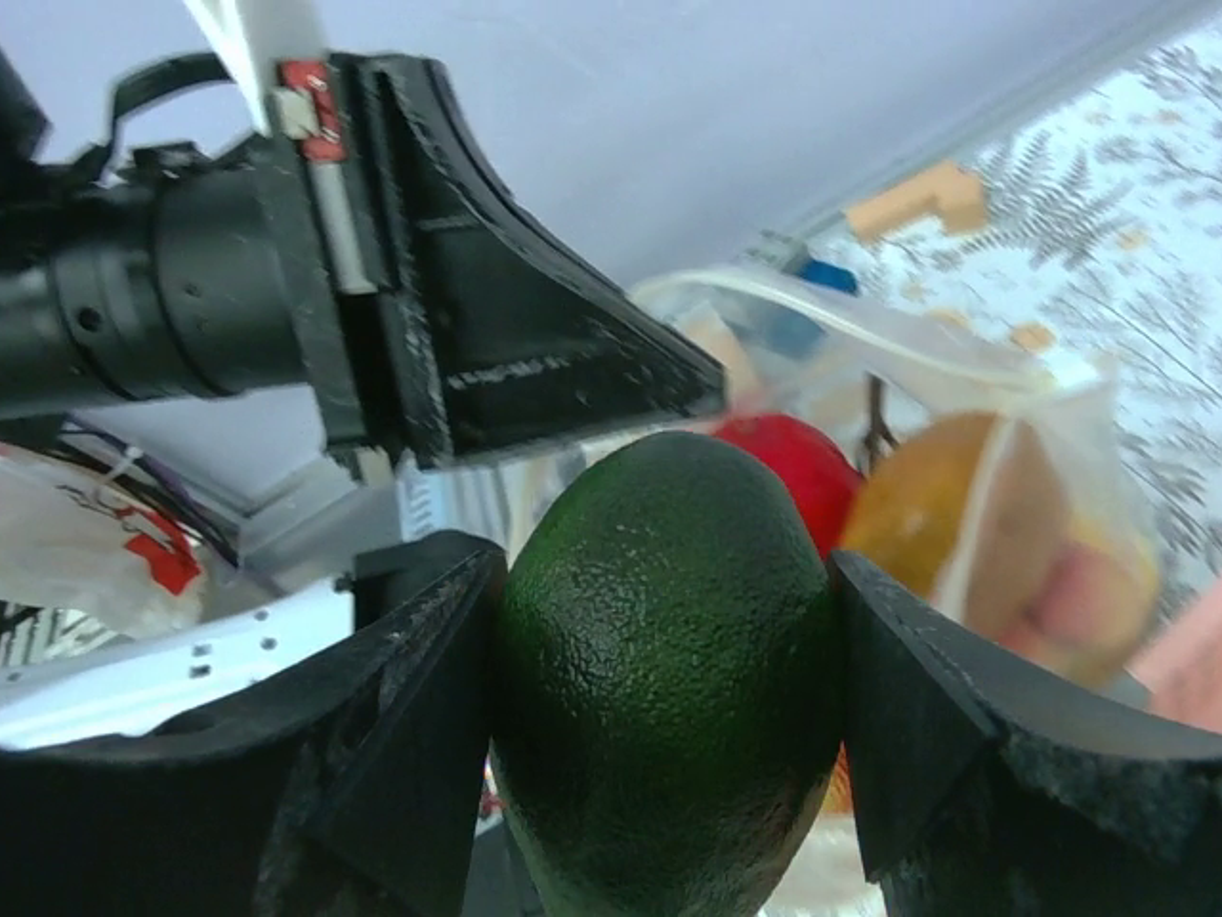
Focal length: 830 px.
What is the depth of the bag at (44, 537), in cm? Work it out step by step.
Physical size ~ 9.8 cm
Edges: (29, 603), (62, 464)
Size in the image = sqrt((62 - 29)**2 + (603 - 464)**2) = 143 px
Depth = focal length * physical size / size in the image = 830 * 9.8 / 143 = 56.9 cm
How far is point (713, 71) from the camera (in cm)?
54.4
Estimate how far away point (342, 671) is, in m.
0.089
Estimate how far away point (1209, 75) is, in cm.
49.3
